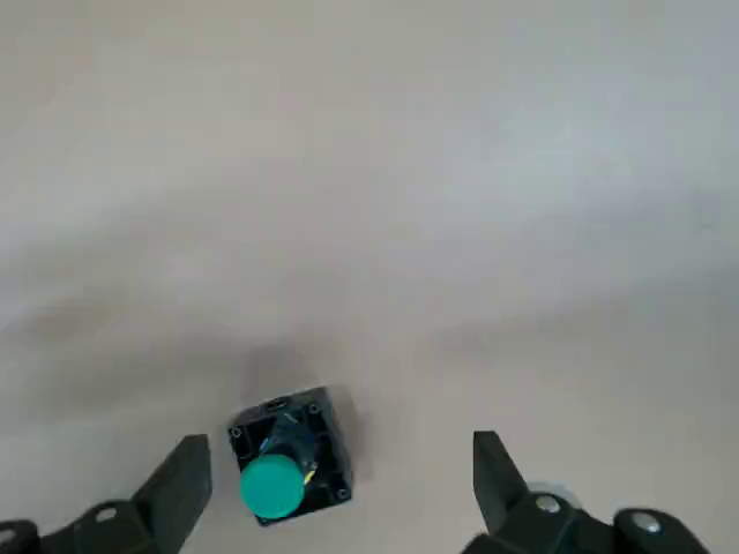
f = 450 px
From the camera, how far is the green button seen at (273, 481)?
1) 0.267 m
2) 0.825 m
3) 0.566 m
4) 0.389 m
1
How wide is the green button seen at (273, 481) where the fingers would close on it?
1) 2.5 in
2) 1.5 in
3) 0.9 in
2
